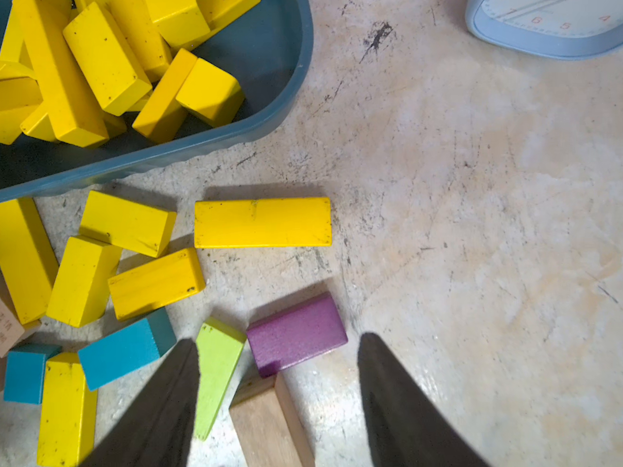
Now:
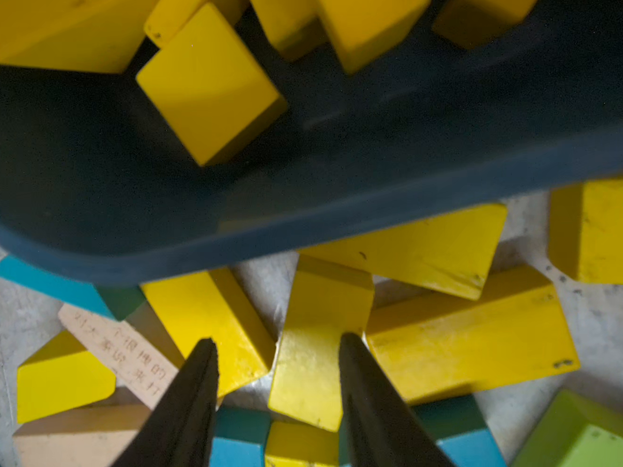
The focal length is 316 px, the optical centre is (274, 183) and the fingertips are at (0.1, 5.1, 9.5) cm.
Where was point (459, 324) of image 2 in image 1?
[147, 269]
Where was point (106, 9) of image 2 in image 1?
[0, 115]
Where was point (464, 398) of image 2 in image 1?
[149, 313]
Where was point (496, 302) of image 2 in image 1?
[163, 257]
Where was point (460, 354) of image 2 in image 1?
[147, 286]
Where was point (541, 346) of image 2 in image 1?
[181, 279]
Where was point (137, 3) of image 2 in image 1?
[16, 115]
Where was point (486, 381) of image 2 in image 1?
[158, 302]
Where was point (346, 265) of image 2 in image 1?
[100, 239]
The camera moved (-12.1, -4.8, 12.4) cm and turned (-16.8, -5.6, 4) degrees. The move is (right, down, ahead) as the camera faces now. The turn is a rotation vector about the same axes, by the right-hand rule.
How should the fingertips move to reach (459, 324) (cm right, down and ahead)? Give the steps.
Same point in image 1: (147, 269)
Lens distortion: small
Corrected for the turn = (147, 269) rotated by (16.8, 5.6, -4) degrees = (188, 180)
Shift in x = 188 - 459 = -271 px
Pixels from centre = 188 - 274 = -86 px
Depth = (focal length × move right - pixels from centre × move ahead) / shift = (316 × (-12.1) - (-86) × 12.4) / (-271) = (-3823.6 - (-1066.4)) / (-271) = -2757.2 / (-271) = 10.2 cm
Right of the camera ≈ 6.0 cm
Down from the camera ≈ 4.2 cm
From the fingertips = (right, down, depth) - fingertips = (6.0, 4.2, 10.2) - (0.1, 5.1, 9.5) = (5.9, -0.9, 0.7) cm
Between the fingers? no
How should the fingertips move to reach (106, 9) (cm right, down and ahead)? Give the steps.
Same point in image 1: (0, 115)
Lens distortion: small
Corrected for the turn = (0, 115) rotated by (16.8, 5.6, -4) degrees = (19, 38)
Shift in x = 19 - 106 = -87 px
Pixels from centre = 19 - 274 = -255 px
Depth = (focal length × move right - pixels from centre × move ahead) / shift = (316 × (-12.1) - (-255) × 12.4) / (-87) = (-3823.6 - (-3162)) / (-87) = -661.6 / (-87) = 7.6 cm
Right of the camera ≈ -4.1 cm
Down from the camera ≈ -3.9 cm
From the fingertips = (right, down, depth) - fingertips = (-4.1, -3.9, 7.6) - (0.1, 5.1, 9.5) = (-4.2, -9.0, -1.9) cm
Between the fingers? no
